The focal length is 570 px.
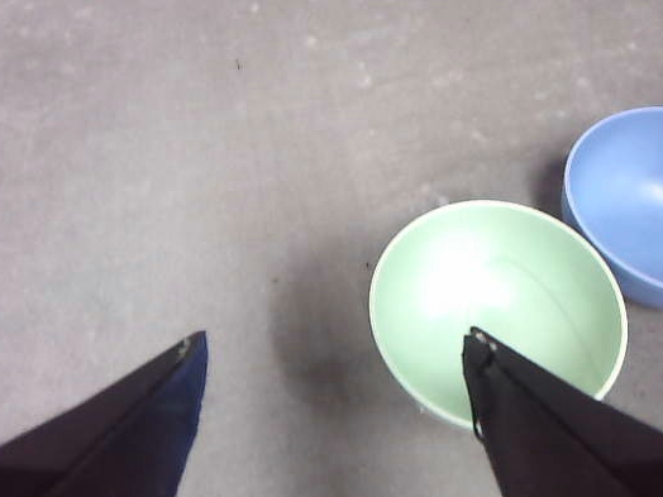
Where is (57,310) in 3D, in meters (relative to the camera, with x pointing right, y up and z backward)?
(-0.211, -0.048, -0.449)

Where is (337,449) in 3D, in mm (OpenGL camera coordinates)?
(4, -132, -382)

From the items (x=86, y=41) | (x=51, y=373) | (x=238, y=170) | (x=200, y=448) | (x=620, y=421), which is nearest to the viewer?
(x=620, y=421)

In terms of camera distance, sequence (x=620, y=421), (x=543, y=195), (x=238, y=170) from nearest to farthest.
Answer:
(x=620, y=421), (x=543, y=195), (x=238, y=170)

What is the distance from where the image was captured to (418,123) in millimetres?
511

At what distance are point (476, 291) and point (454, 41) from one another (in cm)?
27.4

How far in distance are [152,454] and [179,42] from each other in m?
0.56

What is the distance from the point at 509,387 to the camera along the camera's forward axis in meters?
0.11

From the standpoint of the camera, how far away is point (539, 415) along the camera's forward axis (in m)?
0.10

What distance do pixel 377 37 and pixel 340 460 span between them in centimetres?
40.0

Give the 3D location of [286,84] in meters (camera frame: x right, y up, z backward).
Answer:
(-0.043, 0.158, -0.548)

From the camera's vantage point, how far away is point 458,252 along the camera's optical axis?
1.326 feet

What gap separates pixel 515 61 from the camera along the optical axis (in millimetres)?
536

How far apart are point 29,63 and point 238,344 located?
0.40 m

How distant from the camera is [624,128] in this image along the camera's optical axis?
0.42 metres

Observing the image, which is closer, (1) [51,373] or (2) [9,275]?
(1) [51,373]

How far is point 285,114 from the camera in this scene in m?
0.53

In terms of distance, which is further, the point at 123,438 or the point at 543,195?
the point at 543,195

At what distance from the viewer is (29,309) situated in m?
0.45

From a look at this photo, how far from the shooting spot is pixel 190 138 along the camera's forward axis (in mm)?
524

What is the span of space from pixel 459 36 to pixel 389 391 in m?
0.36

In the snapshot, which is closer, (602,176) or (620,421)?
(620,421)

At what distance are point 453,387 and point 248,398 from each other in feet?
0.46
